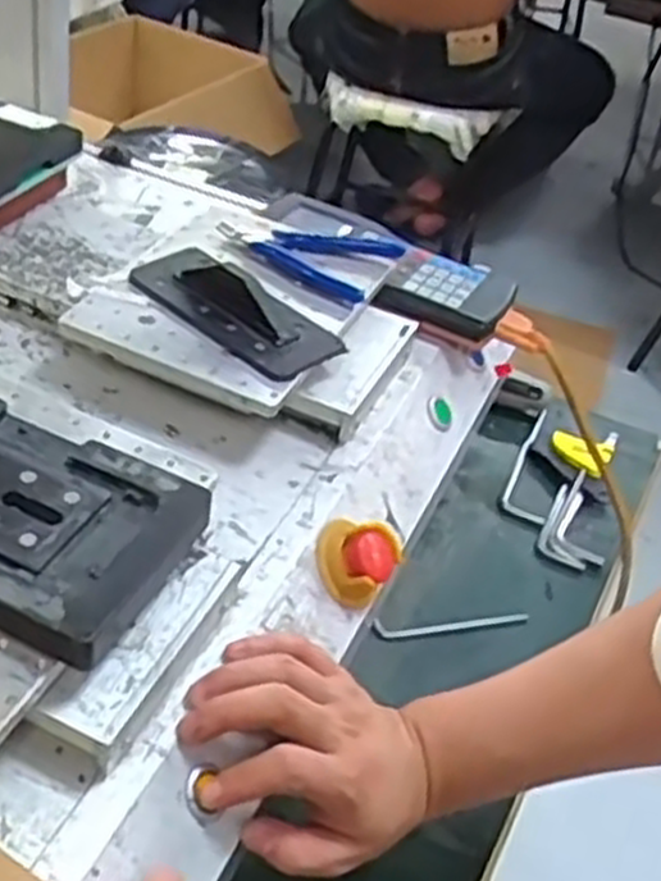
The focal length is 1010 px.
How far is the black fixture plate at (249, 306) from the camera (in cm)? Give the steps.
Opposite edges: (130, 273), (346, 351)
True size ≈ 14.5 cm
Apparent size = √((346 - 130)² + (351 - 273)²) = 230 px
Depth = focal length · true size / apparent size = 1010 · 14.5 / 230 = 63.7 cm
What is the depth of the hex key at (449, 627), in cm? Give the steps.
Opposite edges: (370, 626), (525, 622)
True size ≈ 10.3 cm
Apparent size = √((525 - 370)² + (626 - 622)²) = 155 px
Depth = focal length · true size / apparent size = 1010 · 10.3 / 155 = 67.1 cm
